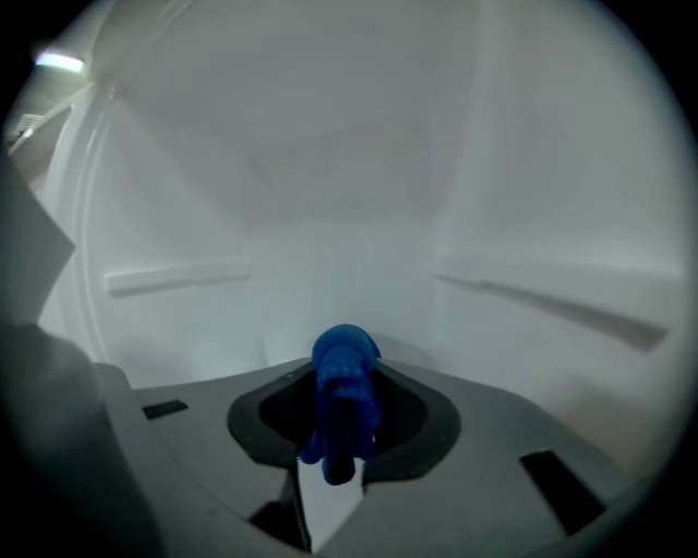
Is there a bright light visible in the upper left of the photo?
Yes, a bright light shows in the upper left.
How far away does point <259, 191> sit from the point where this was shot, in cm? Format: JSON
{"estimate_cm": 16}
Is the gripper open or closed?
I can't tell for sure from this photo whether the gripper is open or closed.
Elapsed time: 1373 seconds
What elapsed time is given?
1373 seconds
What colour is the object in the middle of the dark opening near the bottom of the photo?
It is blue.
Between the white back wall at <326, 207> and point <312, 222>, what's the distance, in cm? Format: JSON
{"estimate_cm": 2}
Estimate depth: point <334, 271>. I need it in cm. Format: JSON
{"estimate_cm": 16}
How far off is the white back wall at <326, 207> from whoever took this picture, in cm? Format: JSON
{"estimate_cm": 15}
